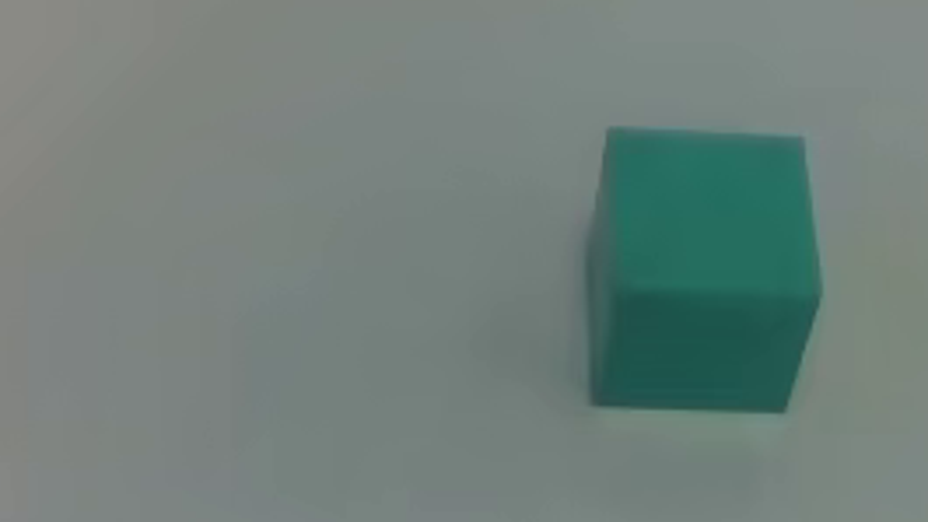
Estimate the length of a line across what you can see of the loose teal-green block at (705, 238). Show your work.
Physical size ≈ 5.5 cm
Edges: (705, 134), (705, 411)
Size in pixels = 411 − 134 = 277 px
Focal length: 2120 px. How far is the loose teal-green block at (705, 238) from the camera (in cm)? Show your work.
Distance from the camera = focal length × physical size / size in pixels = 2120 × 5.5 / 277 = 42.1 cm
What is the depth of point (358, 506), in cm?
40.9
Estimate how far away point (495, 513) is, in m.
0.41
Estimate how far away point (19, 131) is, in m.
0.45
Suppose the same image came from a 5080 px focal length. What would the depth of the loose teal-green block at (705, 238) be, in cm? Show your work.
Distance from the camera = focal length × physical size / size in pixels = 5080 × 5.5 / 277 = 100.9 cm
